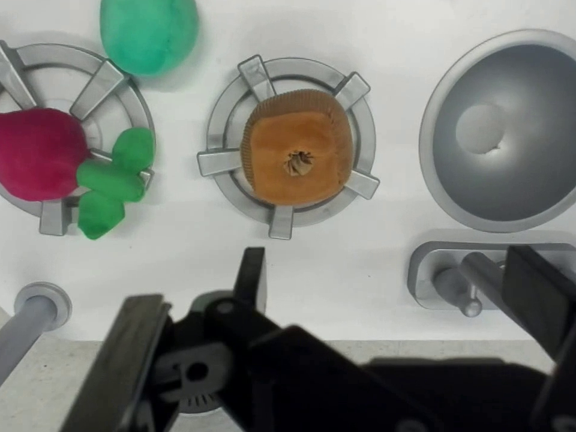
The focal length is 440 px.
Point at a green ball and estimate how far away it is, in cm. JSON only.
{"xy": [150, 27], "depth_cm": 26.9}
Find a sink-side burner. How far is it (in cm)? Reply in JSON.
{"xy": [281, 75], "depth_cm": 33.3}
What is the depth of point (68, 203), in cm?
32.5
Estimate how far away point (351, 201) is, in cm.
36.3
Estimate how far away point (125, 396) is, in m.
0.083
